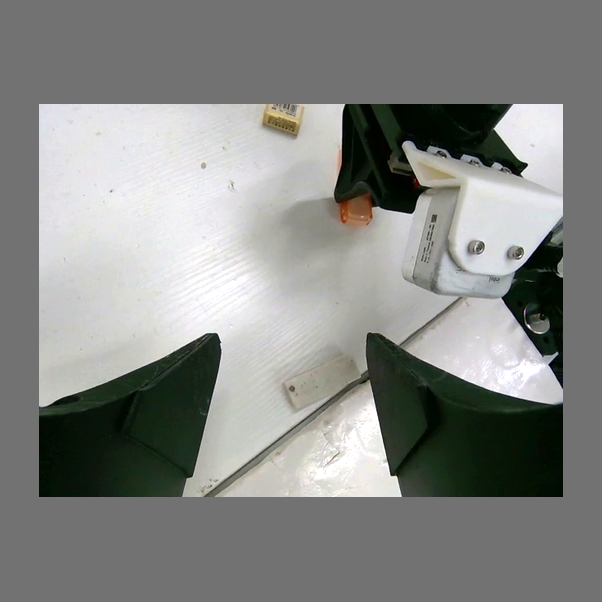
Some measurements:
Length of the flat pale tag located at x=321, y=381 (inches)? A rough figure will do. roughly 2 in
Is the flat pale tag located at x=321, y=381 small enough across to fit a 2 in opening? yes
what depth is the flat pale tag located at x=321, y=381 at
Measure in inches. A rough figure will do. roughly 9 in
